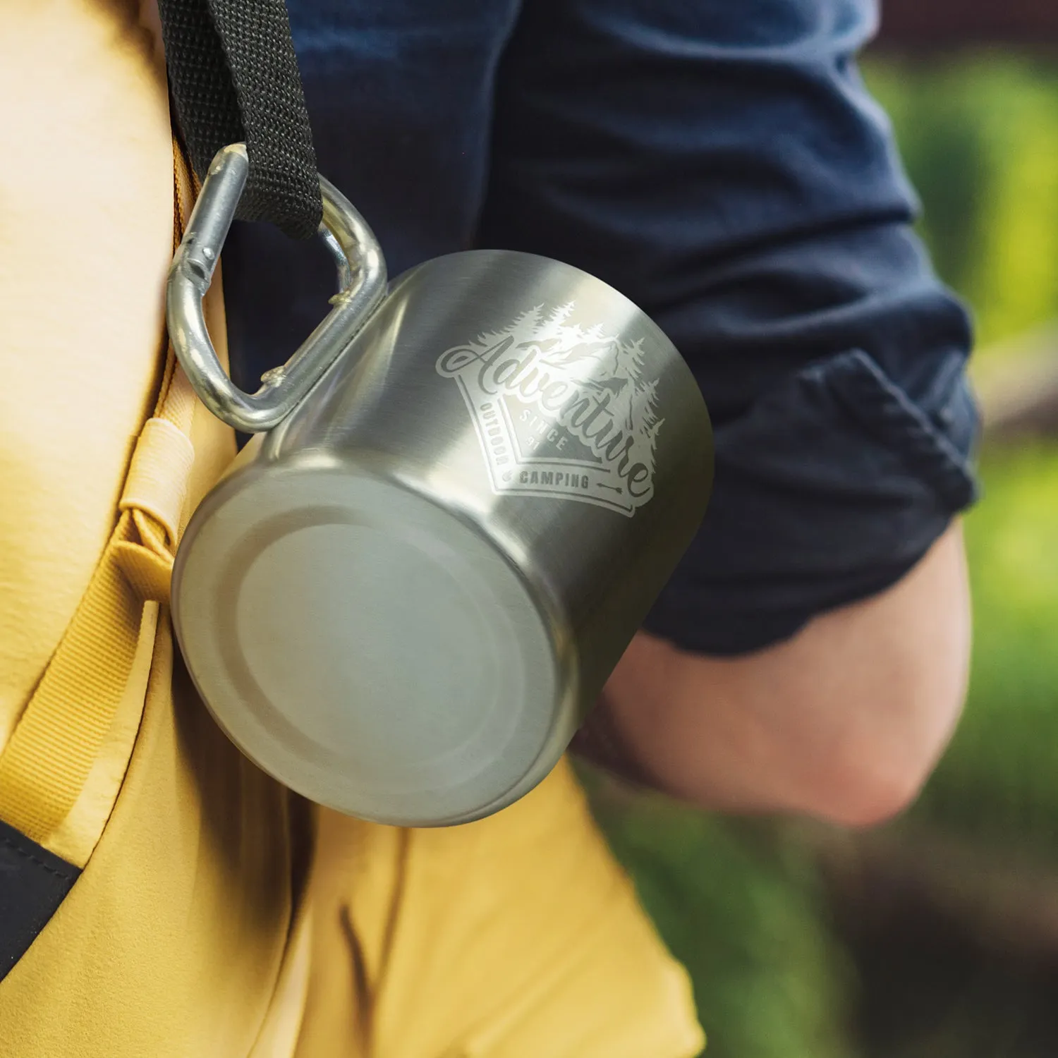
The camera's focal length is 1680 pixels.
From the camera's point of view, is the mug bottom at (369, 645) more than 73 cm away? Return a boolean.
false
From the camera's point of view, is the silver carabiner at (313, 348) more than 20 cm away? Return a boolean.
true
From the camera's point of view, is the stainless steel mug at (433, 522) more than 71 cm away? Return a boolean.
false
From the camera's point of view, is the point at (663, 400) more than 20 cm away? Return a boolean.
true
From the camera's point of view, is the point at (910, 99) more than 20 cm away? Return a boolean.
true
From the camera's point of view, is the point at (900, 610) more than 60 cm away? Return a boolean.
false
